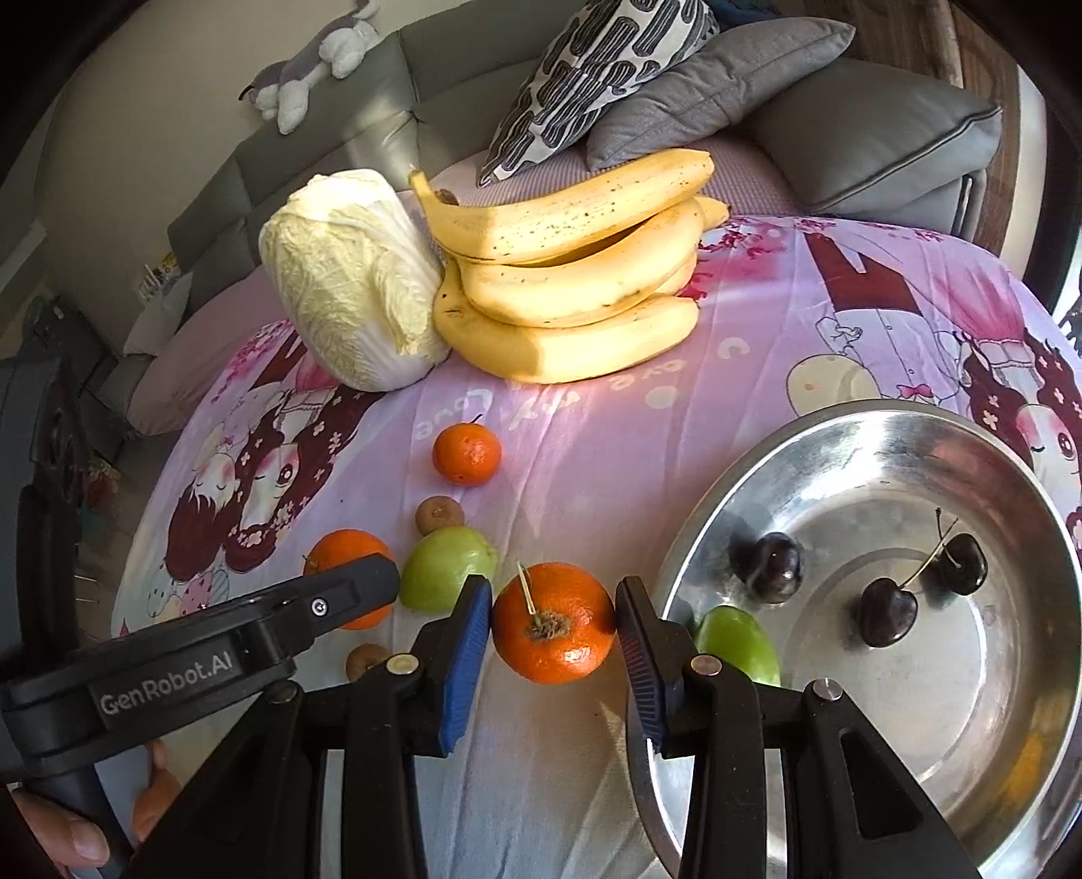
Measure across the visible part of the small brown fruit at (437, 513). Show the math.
Actual size ≈ 2.6 cm
Edges: (414, 519), (461, 507)
Size in pixels = √((461 − 414)² + (519 − 507)²) = 49 px
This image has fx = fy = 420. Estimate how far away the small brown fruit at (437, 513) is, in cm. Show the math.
Distance from the camera = focal length × actual size ÷ size in pixels = 420 × 2.6 ÷ 49 = 22.3 cm
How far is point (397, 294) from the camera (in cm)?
20.0
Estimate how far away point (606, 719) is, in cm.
15.0
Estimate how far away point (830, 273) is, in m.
0.234
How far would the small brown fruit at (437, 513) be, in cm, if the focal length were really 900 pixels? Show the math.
Distance from the camera = focal length × actual size ÷ size in pixels = 900 × 2.6 ÷ 49 = 47.8 cm
